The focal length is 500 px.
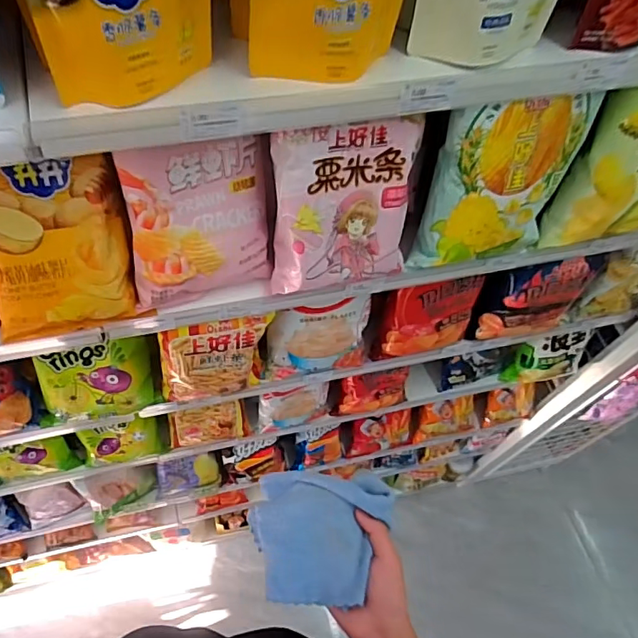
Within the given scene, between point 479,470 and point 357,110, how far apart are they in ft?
4.480

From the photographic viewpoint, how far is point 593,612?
1646 mm

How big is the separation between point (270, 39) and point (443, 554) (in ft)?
5.043

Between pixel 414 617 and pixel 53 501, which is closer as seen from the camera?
pixel 53 501

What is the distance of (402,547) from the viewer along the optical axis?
5.271 ft

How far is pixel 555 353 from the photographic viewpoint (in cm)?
103.6

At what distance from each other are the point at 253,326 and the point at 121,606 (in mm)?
1172

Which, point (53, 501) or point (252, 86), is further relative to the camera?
point (53, 501)

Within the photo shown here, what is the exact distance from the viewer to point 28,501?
0.916 meters

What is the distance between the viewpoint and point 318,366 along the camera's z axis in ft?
2.590

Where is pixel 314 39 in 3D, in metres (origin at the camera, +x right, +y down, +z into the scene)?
(-0.009, -0.219, 0.465)

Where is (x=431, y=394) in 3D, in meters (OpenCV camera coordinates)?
(0.233, 0.173, 1.080)

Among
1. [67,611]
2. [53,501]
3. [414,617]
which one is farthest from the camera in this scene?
[414,617]

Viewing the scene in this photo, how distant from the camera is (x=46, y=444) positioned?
812 mm

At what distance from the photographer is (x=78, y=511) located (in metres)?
0.994

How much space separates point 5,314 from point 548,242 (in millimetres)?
669

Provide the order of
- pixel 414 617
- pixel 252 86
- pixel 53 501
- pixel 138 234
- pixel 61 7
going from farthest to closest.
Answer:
pixel 414 617 → pixel 53 501 → pixel 138 234 → pixel 252 86 → pixel 61 7

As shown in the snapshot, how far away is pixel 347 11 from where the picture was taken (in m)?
0.455

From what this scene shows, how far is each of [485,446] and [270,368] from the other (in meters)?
0.886

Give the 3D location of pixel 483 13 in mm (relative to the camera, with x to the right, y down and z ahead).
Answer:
(132, -245, 499)

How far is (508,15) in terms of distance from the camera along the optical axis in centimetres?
50.9

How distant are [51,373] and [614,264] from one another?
33.56 inches

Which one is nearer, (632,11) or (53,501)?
(632,11)
